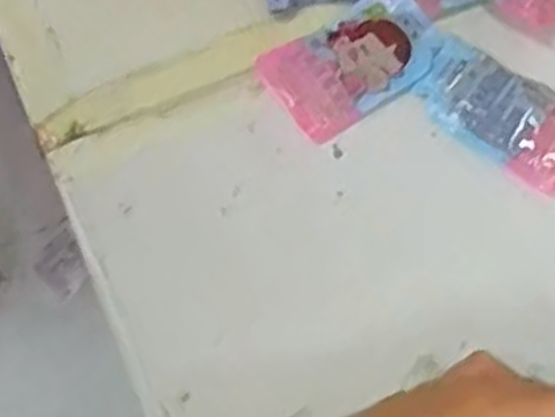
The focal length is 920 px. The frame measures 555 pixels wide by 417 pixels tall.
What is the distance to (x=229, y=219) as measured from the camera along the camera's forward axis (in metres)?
0.428

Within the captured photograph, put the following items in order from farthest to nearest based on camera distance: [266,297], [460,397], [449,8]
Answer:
1. [449,8]
2. [266,297]
3. [460,397]

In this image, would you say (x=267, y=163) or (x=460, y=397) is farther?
(x=267, y=163)

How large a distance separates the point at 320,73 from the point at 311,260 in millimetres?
93

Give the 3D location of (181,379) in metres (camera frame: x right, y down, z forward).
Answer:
(-0.039, 0.070, 0.394)

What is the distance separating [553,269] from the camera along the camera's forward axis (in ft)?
1.321

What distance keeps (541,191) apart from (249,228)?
0.136m

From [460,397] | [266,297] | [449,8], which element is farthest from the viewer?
[449,8]

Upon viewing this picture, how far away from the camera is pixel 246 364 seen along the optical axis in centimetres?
39.9

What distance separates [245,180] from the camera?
17.01 inches

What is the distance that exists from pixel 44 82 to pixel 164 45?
60 millimetres

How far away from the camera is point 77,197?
431mm

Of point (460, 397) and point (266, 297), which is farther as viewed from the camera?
point (266, 297)

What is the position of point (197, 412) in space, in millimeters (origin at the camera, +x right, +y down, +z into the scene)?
(-32, 83, 389)

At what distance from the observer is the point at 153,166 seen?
437 millimetres

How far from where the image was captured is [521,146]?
422mm

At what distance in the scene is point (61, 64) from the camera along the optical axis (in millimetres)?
462

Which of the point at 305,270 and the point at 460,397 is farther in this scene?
the point at 305,270

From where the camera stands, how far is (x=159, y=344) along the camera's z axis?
39.9cm

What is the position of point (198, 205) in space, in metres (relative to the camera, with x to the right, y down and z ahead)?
(-0.036, -0.002, 0.429)

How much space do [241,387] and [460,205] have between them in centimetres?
12.6

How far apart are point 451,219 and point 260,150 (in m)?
0.095

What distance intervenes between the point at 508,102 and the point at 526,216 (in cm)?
5.7
